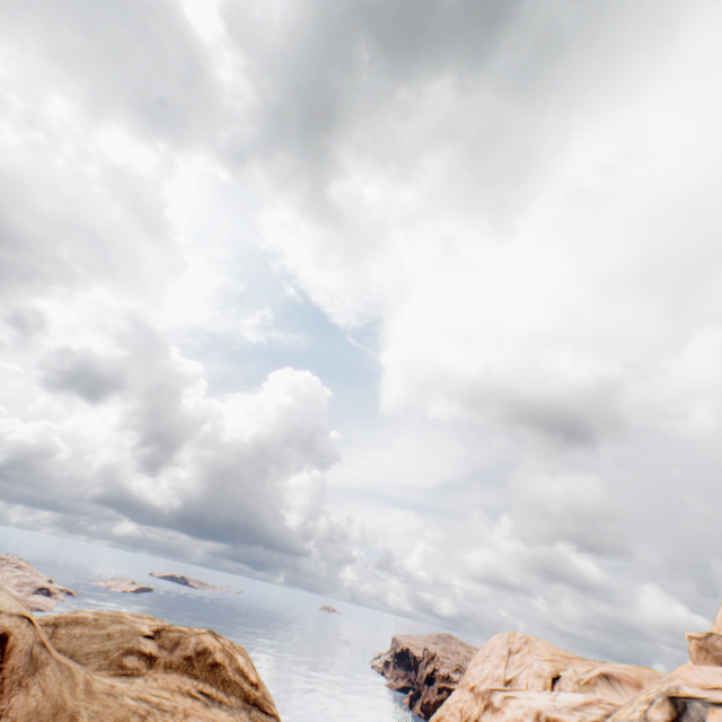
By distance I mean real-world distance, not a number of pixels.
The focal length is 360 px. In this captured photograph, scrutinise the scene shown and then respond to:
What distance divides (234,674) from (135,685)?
91.4 inches

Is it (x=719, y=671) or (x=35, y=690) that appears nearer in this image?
(x=35, y=690)

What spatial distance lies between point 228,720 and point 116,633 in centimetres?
343

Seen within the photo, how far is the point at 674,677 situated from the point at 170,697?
2190 centimetres

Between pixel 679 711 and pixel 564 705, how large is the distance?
884 cm

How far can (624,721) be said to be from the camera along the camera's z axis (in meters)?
15.9

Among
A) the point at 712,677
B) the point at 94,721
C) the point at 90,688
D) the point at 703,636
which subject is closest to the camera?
the point at 94,721

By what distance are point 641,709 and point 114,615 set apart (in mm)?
21418

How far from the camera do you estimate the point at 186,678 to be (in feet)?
23.8

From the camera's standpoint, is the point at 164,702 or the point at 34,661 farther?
the point at 164,702

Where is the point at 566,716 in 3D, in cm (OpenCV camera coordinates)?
(1137, 1966, 1994)

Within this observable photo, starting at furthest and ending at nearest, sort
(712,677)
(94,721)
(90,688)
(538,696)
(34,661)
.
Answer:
(538,696) → (712,677) → (90,688) → (34,661) → (94,721)

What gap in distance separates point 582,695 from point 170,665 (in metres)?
25.9

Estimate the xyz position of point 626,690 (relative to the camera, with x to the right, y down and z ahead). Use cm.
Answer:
(2498, 3102, 3394)

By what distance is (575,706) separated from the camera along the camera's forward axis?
67.6ft

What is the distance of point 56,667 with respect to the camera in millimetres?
5359

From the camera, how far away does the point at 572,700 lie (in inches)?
837

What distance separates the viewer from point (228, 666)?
8.07 metres

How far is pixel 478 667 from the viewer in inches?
2224

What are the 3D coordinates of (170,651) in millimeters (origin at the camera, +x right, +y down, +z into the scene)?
(-4161, 6359, 7902)

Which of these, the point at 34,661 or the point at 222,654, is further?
the point at 222,654

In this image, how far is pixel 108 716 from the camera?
493 cm

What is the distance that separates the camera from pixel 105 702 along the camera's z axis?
17.2 ft
